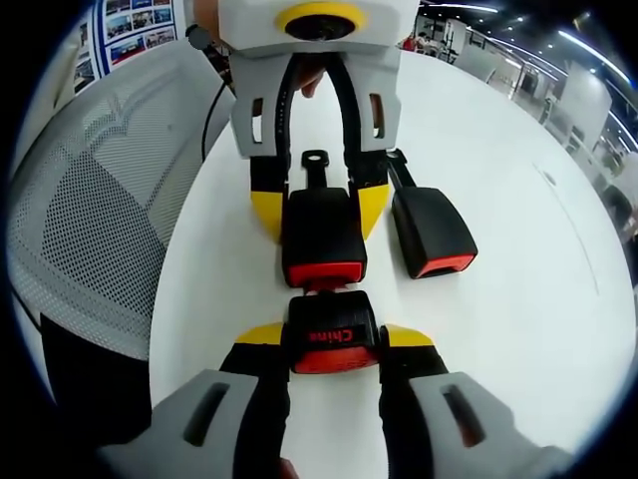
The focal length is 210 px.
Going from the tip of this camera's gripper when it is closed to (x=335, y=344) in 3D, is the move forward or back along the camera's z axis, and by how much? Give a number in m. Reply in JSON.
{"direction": "back", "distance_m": 0.027}

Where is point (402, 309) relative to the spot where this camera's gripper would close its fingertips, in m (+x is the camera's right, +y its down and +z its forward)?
(0.049, -0.012, 0.007)

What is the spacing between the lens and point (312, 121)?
0.900 ft

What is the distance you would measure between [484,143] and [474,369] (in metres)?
0.340

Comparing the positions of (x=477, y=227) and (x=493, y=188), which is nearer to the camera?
(x=477, y=227)

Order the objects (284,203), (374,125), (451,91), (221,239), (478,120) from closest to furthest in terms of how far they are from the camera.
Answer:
(374,125)
(284,203)
(221,239)
(478,120)
(451,91)

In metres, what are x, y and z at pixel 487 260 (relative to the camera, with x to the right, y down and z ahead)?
(0.151, 0.022, 0.152)

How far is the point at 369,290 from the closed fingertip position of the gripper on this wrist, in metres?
0.040

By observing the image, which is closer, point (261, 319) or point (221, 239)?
point (261, 319)

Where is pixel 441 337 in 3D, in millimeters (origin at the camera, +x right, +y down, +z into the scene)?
(81, 70, 119)

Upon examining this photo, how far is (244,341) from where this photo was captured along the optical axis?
0.084m

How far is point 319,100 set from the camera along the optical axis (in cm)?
32.2

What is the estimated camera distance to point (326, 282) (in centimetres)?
13.1

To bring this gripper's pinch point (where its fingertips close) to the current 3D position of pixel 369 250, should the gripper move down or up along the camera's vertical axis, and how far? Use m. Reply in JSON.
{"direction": "up", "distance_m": 0.051}

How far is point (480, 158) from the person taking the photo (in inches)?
9.14

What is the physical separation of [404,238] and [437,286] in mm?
46

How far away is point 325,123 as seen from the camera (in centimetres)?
26.9

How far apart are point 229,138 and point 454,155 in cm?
31.3

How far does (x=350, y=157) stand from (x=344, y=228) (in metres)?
0.046

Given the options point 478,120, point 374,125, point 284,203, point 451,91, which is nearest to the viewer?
point 374,125

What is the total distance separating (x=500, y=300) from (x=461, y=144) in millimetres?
235

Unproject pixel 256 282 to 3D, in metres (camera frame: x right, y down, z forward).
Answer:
(-0.048, 0.033, 0.143)

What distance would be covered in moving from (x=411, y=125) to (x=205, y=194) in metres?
0.291

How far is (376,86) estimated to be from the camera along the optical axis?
0.311 feet

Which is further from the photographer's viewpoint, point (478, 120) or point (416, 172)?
point (478, 120)

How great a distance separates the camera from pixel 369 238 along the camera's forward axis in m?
0.165

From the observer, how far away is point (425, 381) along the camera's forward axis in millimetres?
54
